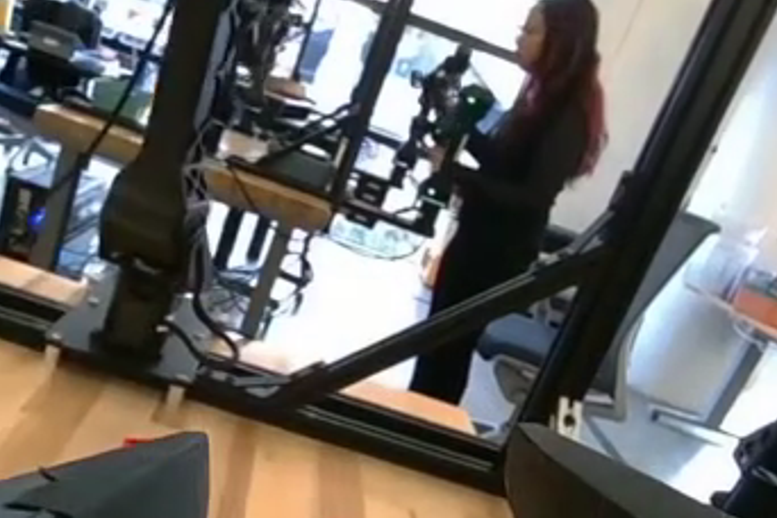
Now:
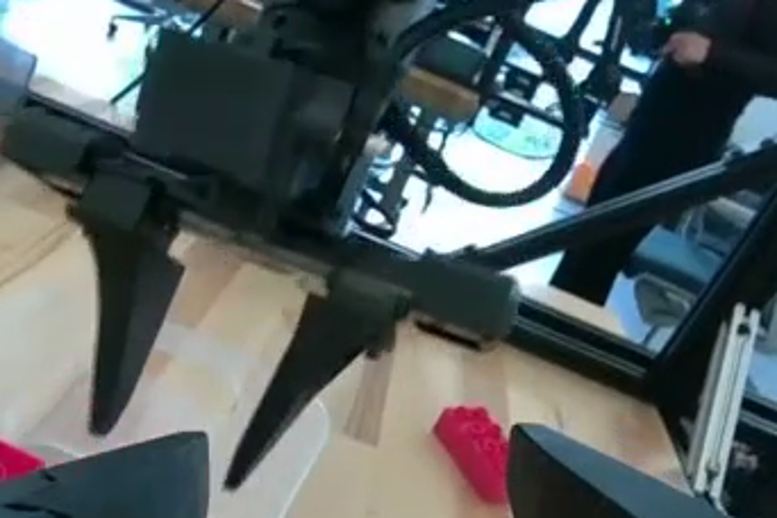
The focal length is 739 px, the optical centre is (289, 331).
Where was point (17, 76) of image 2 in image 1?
out of view
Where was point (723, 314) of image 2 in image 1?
[551, 407]
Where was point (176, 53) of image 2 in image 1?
moved
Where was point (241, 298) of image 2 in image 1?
[94, 438]
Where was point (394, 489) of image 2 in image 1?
out of view
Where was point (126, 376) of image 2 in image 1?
out of view
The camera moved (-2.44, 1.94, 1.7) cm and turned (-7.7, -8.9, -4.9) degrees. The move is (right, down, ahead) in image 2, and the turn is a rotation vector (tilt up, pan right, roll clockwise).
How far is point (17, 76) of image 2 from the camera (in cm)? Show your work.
In image 1: out of view, so can't triangulate
Estimated depth ≈ 58.1 cm
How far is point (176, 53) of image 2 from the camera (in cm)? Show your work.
In image 1: it moved, so can't triangulate
Estimated depth ≈ 19.7 cm
